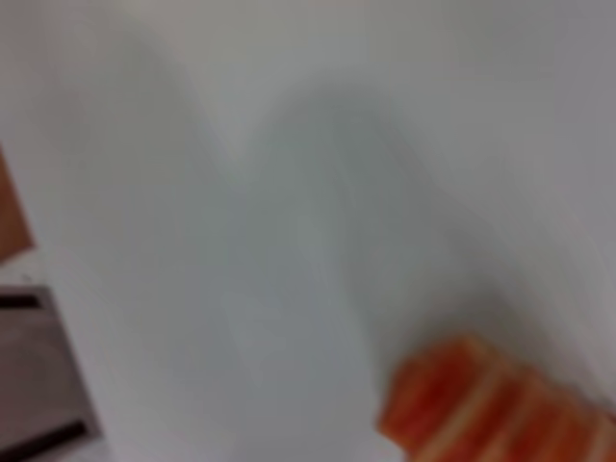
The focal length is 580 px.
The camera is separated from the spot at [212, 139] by 27 centimeters.
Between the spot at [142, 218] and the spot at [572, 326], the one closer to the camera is the spot at [572, 326].
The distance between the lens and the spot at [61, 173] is 28 centimeters.
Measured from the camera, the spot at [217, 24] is 28 centimeters away.
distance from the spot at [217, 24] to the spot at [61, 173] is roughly 10 centimeters
